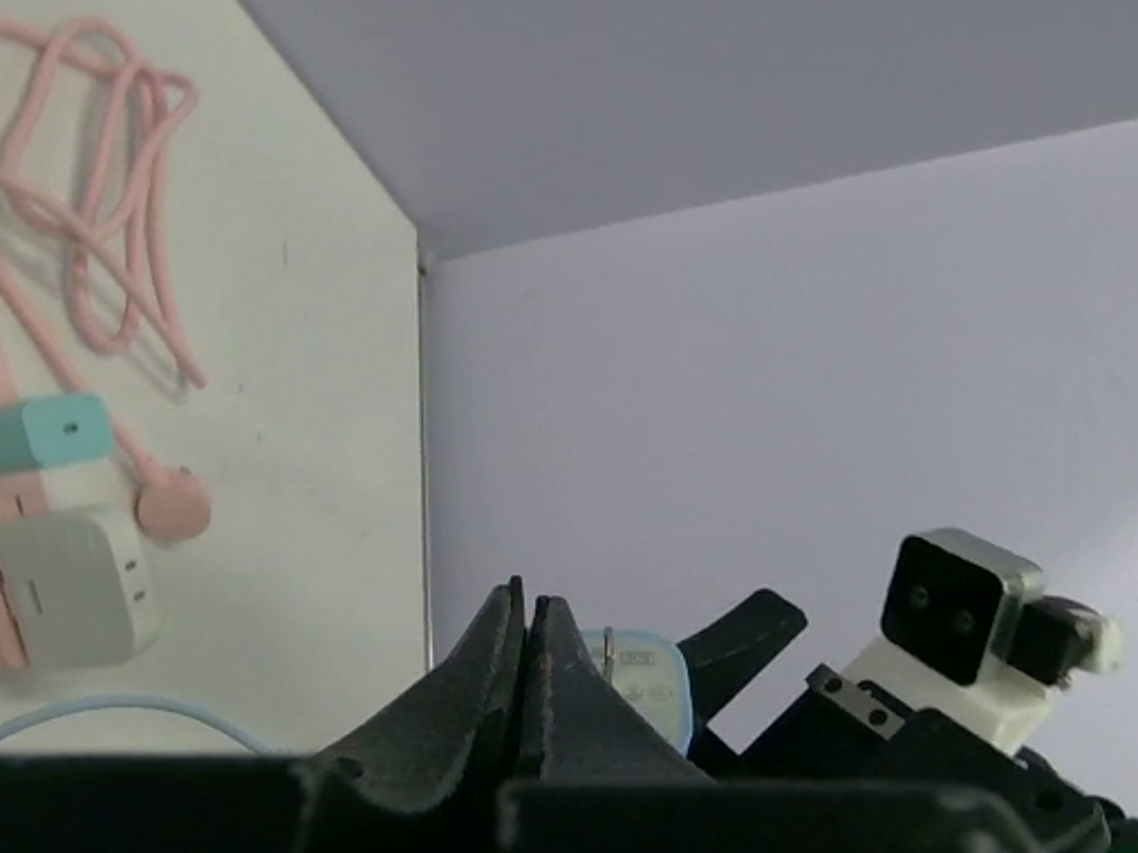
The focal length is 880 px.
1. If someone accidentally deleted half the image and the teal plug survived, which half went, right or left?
right
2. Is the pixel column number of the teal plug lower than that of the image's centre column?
yes
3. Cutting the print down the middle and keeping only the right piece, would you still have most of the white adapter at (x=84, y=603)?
no
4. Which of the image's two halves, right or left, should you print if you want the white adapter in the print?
left
